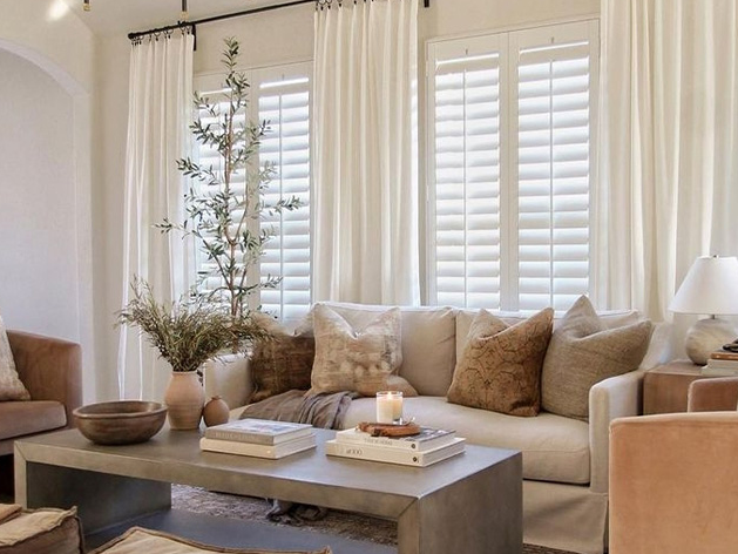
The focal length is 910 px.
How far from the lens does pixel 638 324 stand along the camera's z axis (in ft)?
12.6

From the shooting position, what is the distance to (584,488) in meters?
3.50

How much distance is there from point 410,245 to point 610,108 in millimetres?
1273

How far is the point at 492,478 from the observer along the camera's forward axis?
9.12 ft

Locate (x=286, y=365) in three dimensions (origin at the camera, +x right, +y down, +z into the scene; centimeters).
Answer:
(-40, 44, 451)

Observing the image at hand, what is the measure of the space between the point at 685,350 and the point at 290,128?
8.89 ft

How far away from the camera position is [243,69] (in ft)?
18.8

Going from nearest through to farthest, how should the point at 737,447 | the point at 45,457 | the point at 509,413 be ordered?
the point at 737,447
the point at 45,457
the point at 509,413

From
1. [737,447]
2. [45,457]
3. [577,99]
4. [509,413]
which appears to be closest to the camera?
[737,447]

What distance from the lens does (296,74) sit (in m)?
5.51

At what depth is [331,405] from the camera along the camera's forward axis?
4.08m

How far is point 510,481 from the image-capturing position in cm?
289

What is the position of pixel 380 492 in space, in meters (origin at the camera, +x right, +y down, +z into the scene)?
(0.03, 0.58, 2.47)

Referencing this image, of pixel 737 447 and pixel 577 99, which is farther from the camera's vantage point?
pixel 577 99

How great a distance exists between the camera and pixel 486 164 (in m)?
4.80

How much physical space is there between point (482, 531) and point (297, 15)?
3713mm

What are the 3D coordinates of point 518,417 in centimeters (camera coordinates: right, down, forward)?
(62, 58, 381)

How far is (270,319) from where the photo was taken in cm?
468

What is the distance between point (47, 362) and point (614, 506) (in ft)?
10.2

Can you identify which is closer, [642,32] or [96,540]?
[96,540]

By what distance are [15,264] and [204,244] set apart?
2.75m

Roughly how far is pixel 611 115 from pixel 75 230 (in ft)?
13.4

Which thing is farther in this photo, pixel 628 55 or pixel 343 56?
pixel 343 56
